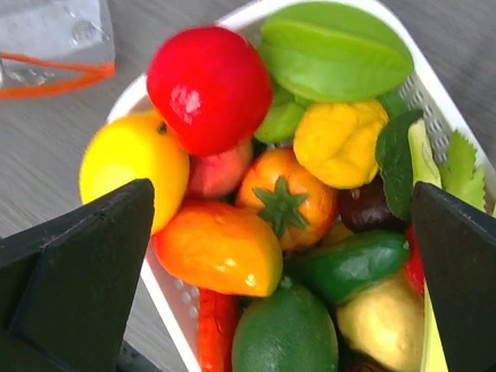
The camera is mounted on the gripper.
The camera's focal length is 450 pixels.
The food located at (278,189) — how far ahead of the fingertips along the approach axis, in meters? 0.091 m
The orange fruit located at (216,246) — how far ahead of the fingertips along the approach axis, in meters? 0.044 m
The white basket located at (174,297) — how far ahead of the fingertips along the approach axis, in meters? 0.036 m
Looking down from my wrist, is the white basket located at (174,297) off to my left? yes
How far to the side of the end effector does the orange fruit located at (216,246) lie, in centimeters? left 4.2 cm
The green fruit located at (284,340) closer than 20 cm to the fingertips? yes
